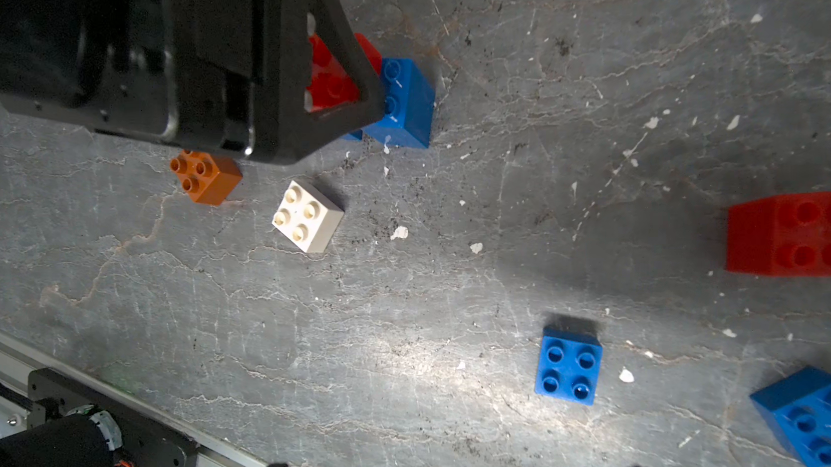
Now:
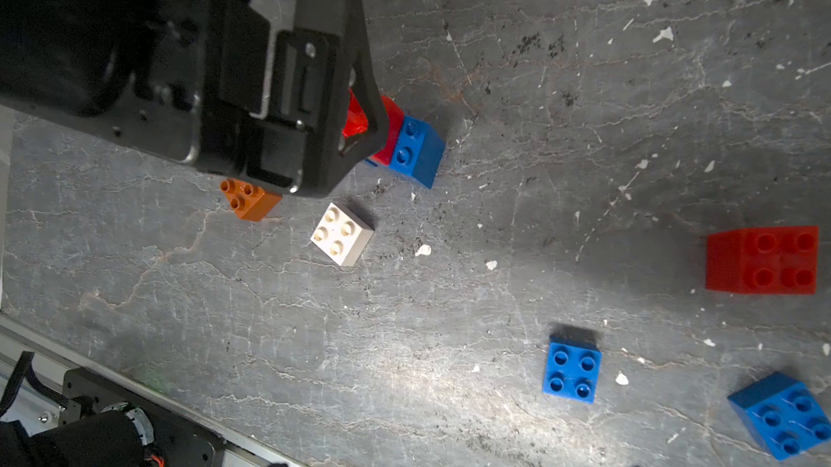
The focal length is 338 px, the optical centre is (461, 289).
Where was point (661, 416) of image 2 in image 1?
[672, 417]
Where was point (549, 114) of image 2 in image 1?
[540, 66]
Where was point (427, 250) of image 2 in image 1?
[404, 232]
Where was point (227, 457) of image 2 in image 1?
[200, 461]
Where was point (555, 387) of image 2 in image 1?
[549, 387]
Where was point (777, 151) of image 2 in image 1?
[817, 101]
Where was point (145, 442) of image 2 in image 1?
[112, 447]
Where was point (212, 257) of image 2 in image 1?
[172, 245]
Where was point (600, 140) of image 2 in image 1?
[601, 96]
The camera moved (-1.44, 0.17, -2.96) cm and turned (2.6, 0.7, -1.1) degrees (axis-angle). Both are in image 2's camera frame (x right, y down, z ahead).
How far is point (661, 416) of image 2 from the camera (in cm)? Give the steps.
Match in image 1: (672, 417)
Lens distortion: small
Without the rotation = (672, 417) rotated by (-2.6, -0.7, 1.1) degrees = (668, 438)
Shift in y = 438 - 416 = 22 px
Pixels from centre = 438 - 289 = 149 px
Depth = (focal length × move down - pixels from centre × move ahead) / shift = (338 × 0.17 - 149 × (-2.96)) / 22 = (57.46 - (-441.04)) / 22 = 498.5 / 22 = 22.7 cm
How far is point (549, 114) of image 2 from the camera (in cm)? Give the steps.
Match in image 1: (540, 66)
Lens distortion: small, but non-square pixels can throw off triangulation
Estimated depth ≈ 22.6 cm
